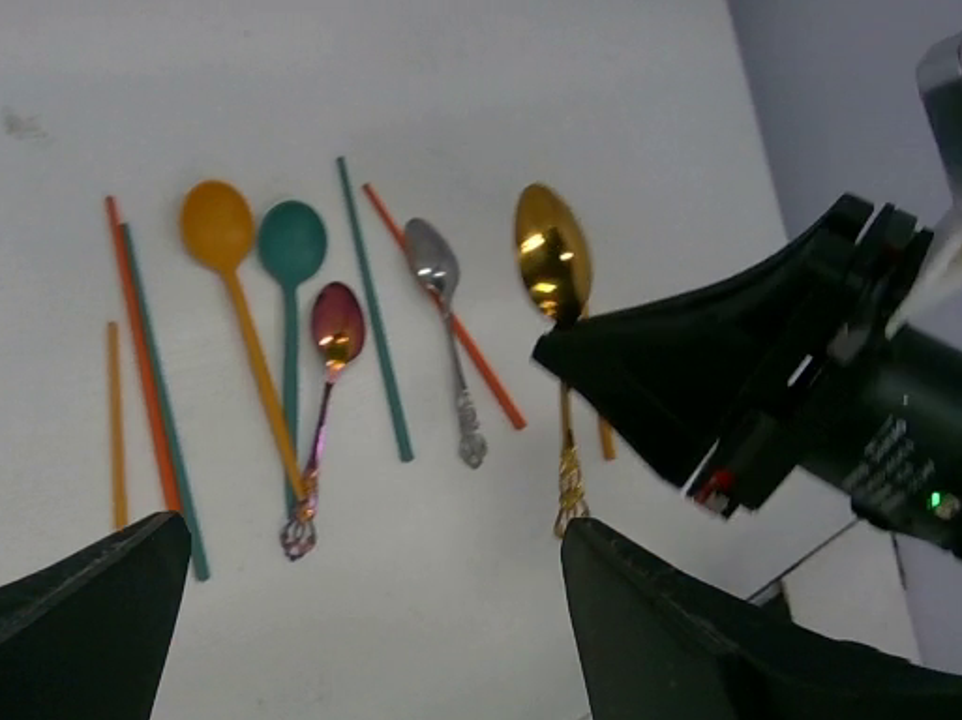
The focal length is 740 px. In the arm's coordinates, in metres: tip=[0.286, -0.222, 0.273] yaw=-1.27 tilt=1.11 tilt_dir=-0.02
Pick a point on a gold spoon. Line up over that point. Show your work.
Gold spoon: at (554, 248)
Going straight down, the gripper lands at: (117, 534)
Offset right in the image ≈ 0.104 m
Offset up in the image ≈ 0.101 m
Image right, in the arm's axes = (cos(yaw), sin(yaw)) = (cos(-1.27), sin(-1.27)) = (0.296, -0.955)
Image up, in the arm's axes = (-sin(yaw), cos(yaw)) = (0.955, 0.296)
Move = offset right × image right + offset up × image up = 0.104 × (0.296, -0.955) + 0.101 × (0.955, 0.296) = (0.127, -0.069) m
Goal = tip + move = (0.286, -0.222) + (0.127, -0.069) = (0.413, -0.291) m
Length of the move = √(0.127² + (-0.069)²) = 0.145 m
Lined up to begin with (within 0.02 m)? 0.145 ≥ 0.02, so no
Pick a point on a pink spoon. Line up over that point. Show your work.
Pink spoon: at (338, 327)
Going straight down, the gripper lands at: (117, 534)
Offset right in the image ≈ 0.111 m
Offset up in the image ≈ 0.118 m
Image right, in the arm's axes = (cos(yaw), sin(yaw)) = (cos(-1.27), sin(-1.27)) = (0.296, -0.955)
Image up, in the arm's axes = (-sin(yaw), cos(yaw)) = (0.955, 0.296)
Move = offset right × image right + offset up × image up = 0.111 × (0.296, -0.955) + 0.118 × (0.955, 0.296) = (0.146, -0.071) m
Goal = tip + move = (0.286, -0.222) + (0.146, -0.071) = (0.432, -0.293) m
Length of the move = √(0.146² + (-0.071)²) = 0.162 m
Lined up to begin with (within 0.02 m)? 0.162 ≥ 0.02, so no
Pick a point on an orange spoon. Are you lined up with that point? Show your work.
Orange spoon: at (222, 229)
Going straight down, the gripper lands at: (117, 534)
Offset right in the image ≈ 0.040 m
Offset up in the image ≈ 0.160 m
Image right, in the arm's axes = (cos(yaw), sin(yaw)) = (cos(-1.27), sin(-1.27)) = (0.296, -0.955)
Image up, in the arm's axes = (-sin(yaw), cos(yaw)) = (0.955, 0.296)
Move = offset right × image right + offset up × image up = 0.040 × (0.296, -0.955) + 0.160 × (0.955, 0.296) = (0.165, 0.009) m
Goal = tip + move = (0.286, -0.222) + (0.165, 0.009) = (0.451, -0.213) m
Length of the move = √(0.165² + 0.009²) = 0.165 m
Lined up (within 0.02 m)? 0.165 ≥ 0.02, so no
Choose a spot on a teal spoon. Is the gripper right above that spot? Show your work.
Teal spoon: at (291, 239)
Going straight down, the gripper lands at: (117, 534)
Offset right in the image ≈ 0.079 m
Offset up in the image ≈ 0.162 m
Image right, in the arm's axes = (cos(yaw), sin(yaw)) = (cos(-1.27), sin(-1.27)) = (0.296, -0.955)
Image up, in the arm's axes = (-sin(yaw), cos(yaw)) = (0.955, 0.296)
Move = offset right × image right + offset up × image up = 0.079 × (0.296, -0.955) + 0.162 × (0.955, 0.296) = (0.178, -0.027) m
Goal = tip + move = (0.286, -0.222) + (0.178, -0.027) = (0.464, -0.249) m
Length of the move = √(0.178² + (-0.027)²) = 0.180 m
Lined up (within 0.02 m)? 0.180 ≥ 0.02, so no
